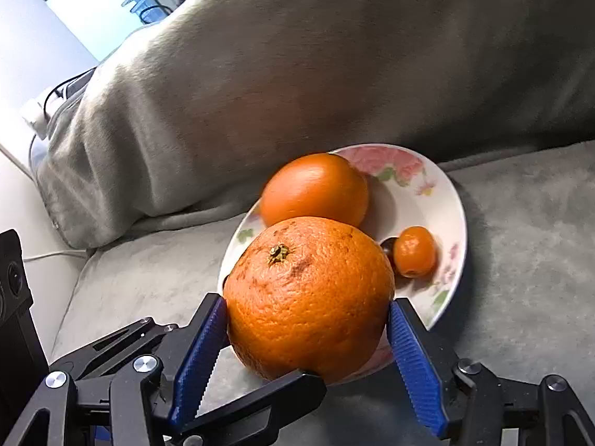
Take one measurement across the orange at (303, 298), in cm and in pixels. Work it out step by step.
Real size: about 6.4 cm
Edge pixels: (223, 293), (389, 304)
Apparent size = sqrt((389 - 223)^2 + (304 - 293)^2) = 166 px
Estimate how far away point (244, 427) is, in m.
0.084
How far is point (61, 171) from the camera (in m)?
0.377
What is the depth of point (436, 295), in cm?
15.0
